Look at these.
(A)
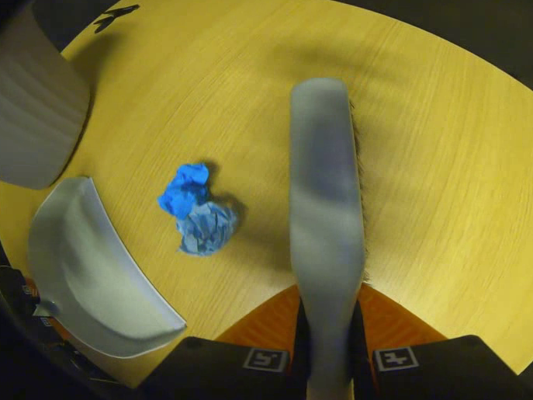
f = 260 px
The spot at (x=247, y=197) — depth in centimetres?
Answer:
20.5
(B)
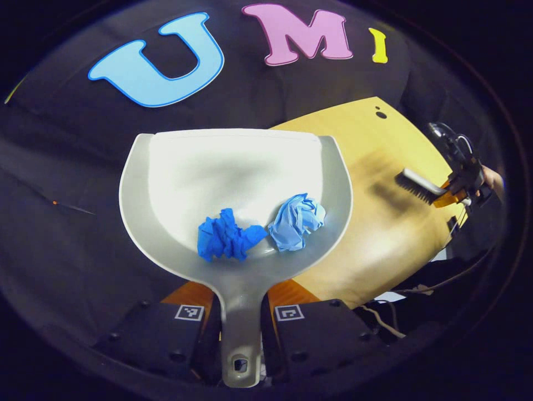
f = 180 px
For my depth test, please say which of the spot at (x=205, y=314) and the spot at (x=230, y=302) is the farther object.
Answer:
spot at (x=230, y=302)
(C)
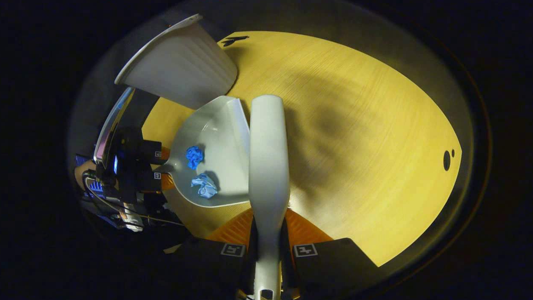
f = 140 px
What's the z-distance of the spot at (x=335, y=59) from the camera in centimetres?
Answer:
19.7
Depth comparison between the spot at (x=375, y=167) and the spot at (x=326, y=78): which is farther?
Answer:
spot at (x=326, y=78)
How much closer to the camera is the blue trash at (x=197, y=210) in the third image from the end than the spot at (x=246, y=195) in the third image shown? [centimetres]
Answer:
3.5
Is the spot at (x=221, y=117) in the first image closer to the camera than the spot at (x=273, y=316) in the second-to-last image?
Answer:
No
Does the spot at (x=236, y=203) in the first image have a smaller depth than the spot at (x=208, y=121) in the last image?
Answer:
Yes
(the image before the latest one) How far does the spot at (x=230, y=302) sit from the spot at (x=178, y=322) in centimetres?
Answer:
4.0
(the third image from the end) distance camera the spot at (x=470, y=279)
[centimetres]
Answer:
15.7
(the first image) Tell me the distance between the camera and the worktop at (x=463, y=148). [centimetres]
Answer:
17.1
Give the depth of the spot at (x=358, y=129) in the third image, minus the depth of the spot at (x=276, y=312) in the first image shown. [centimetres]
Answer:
7.2
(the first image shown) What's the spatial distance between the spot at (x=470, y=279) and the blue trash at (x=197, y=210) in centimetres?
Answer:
24.7
